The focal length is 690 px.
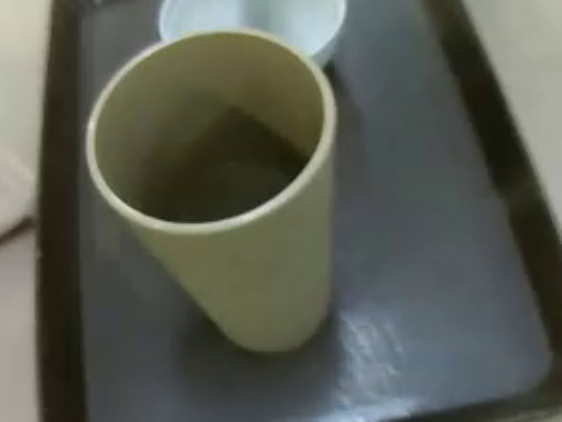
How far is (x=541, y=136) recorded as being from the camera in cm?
41.7

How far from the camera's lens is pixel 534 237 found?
1.203 ft

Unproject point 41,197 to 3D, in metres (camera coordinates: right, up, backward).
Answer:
(-0.144, 0.010, -0.400)

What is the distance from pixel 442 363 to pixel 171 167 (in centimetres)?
17.1

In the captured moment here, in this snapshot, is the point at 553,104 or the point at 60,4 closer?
the point at 553,104

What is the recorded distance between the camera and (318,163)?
0.732 ft

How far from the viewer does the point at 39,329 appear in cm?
35.6

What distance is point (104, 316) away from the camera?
1.249 ft

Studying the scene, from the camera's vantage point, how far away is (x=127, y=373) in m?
0.361

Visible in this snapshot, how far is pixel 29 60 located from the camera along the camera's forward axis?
19.70 inches

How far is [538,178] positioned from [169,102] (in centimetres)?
21.2

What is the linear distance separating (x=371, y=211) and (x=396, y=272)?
0.042m

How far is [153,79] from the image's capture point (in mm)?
270

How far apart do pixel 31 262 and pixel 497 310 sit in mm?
277

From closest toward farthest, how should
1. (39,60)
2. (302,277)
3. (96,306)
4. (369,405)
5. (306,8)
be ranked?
(302,277), (369,405), (96,306), (306,8), (39,60)

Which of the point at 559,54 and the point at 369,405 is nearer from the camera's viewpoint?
the point at 369,405

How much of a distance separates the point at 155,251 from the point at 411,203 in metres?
0.195

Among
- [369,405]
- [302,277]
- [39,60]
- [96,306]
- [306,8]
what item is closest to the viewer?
[302,277]

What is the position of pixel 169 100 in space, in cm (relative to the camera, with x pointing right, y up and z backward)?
(-4.6, 4.6, -28.2)

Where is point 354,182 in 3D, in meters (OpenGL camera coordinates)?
(0.044, 0.017, -0.409)

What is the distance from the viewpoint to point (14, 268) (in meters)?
0.406

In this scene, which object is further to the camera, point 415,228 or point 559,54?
point 559,54

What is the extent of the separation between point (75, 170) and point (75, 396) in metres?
0.151
